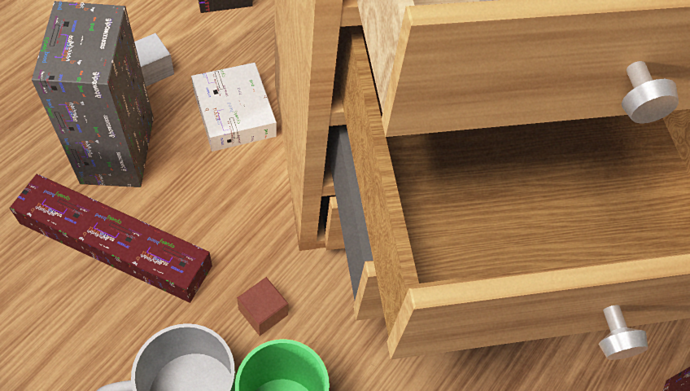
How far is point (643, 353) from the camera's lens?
73.1cm

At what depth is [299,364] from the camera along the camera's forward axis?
633 mm

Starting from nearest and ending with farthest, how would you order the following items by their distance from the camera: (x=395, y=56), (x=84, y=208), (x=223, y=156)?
(x=395, y=56) → (x=84, y=208) → (x=223, y=156)

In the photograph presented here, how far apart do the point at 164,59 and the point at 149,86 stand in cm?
4.1

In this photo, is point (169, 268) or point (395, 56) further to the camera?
point (169, 268)

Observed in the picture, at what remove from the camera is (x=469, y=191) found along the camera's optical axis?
0.523 metres

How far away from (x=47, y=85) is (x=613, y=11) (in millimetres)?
477

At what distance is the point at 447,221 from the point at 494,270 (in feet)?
0.154

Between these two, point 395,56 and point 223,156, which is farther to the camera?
point 223,156

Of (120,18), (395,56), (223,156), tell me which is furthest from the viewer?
(223,156)

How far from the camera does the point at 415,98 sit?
0.378 metres

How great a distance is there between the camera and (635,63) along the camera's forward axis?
381 mm

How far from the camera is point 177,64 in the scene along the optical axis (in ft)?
2.828

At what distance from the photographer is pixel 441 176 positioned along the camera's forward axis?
527 mm

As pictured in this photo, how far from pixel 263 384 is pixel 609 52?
45.1 centimetres

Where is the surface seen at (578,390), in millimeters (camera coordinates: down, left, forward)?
(190, -228, 707)

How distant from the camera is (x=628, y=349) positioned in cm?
41.8

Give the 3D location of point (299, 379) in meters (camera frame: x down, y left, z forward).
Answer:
(0.170, 0.043, 0.671)

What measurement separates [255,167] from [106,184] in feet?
0.521

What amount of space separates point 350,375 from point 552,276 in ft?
1.129

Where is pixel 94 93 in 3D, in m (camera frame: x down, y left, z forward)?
(-0.089, 0.219, 0.634)

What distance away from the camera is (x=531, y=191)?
1.729 ft

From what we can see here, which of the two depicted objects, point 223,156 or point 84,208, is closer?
point 84,208
